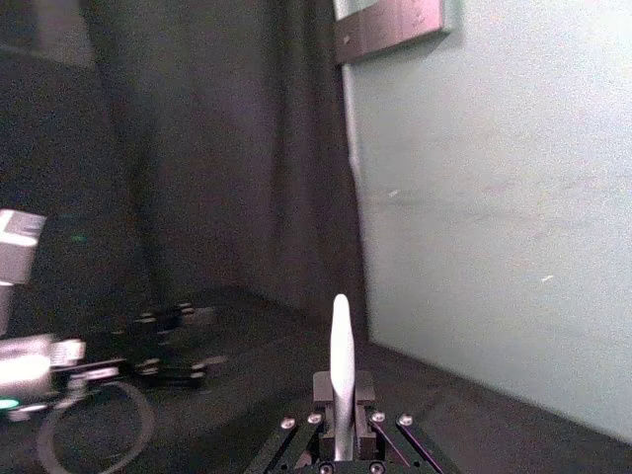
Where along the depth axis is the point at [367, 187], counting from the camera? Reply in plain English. Looking through the camera, the point at [367, 187] is about 0.922 meters away.
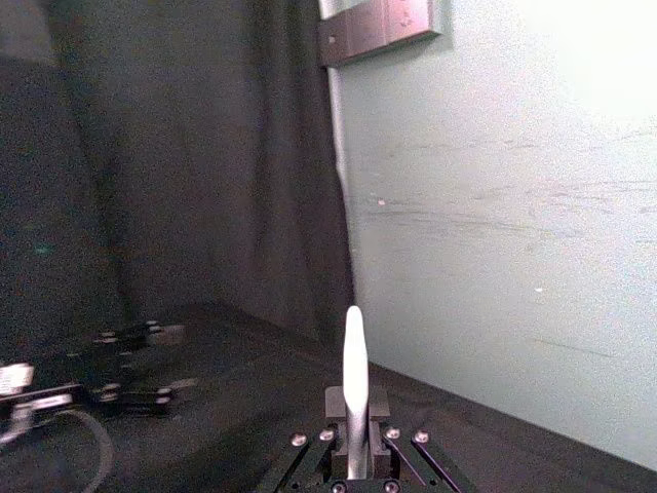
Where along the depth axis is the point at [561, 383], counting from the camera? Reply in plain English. Looking through the camera, the point at [561, 383] is about 0.674 meters away.
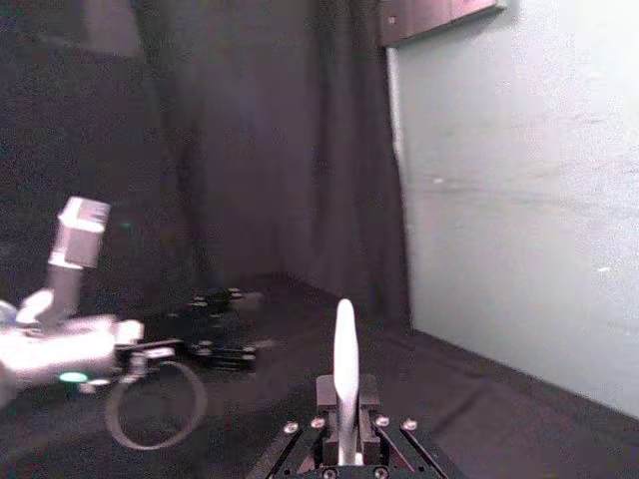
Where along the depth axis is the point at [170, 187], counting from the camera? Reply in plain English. Looking through the camera, the point at [170, 187] is about 0.791 meters away.
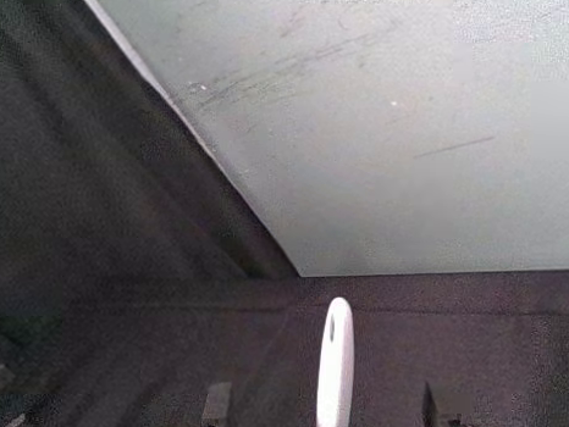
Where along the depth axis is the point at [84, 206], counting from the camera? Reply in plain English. Looking through the camera, the point at [84, 206] is about 0.899 meters away.
